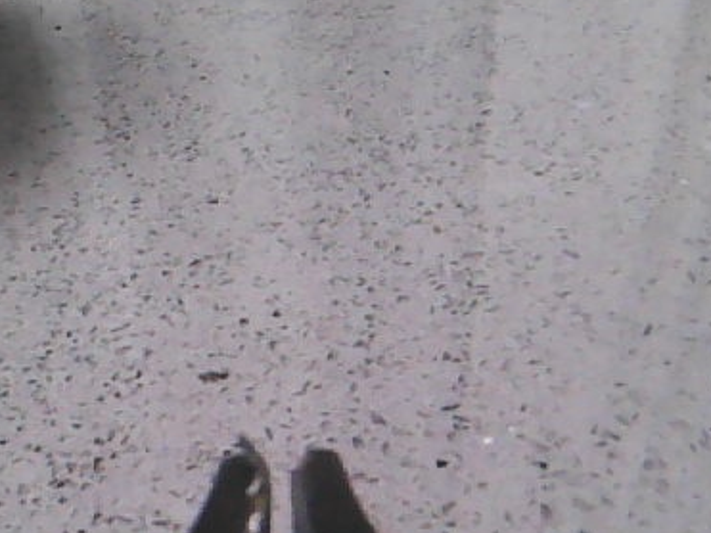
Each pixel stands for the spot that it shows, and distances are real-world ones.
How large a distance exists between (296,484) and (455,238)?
133 millimetres

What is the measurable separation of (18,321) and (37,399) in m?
0.03

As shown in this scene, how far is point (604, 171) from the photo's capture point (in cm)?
25.0

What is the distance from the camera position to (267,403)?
184 millimetres

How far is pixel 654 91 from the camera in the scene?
0.28 metres

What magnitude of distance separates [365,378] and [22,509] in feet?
0.23

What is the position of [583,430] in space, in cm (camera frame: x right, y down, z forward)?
(4.2, 3.0, 17.9)

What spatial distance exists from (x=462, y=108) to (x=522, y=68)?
0.03 metres

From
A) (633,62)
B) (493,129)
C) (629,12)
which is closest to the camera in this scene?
(493,129)

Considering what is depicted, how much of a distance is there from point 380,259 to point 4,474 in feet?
0.32

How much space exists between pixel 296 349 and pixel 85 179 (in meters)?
0.09

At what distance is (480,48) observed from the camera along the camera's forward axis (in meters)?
0.31

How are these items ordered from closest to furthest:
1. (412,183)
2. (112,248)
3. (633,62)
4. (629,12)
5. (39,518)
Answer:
(39,518) → (112,248) → (412,183) → (633,62) → (629,12)

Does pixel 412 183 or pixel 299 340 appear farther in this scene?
pixel 412 183

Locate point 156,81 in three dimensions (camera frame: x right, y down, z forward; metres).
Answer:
(-0.064, -0.060, 0.298)

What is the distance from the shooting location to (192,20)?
0.34 meters

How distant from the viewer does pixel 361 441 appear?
17.6 cm

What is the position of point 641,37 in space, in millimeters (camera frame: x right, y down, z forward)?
(91, -74, 314)

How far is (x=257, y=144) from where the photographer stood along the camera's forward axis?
0.869 feet

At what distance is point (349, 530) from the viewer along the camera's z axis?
9.1 cm

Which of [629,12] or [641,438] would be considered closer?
[641,438]

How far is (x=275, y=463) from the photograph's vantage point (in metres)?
0.17
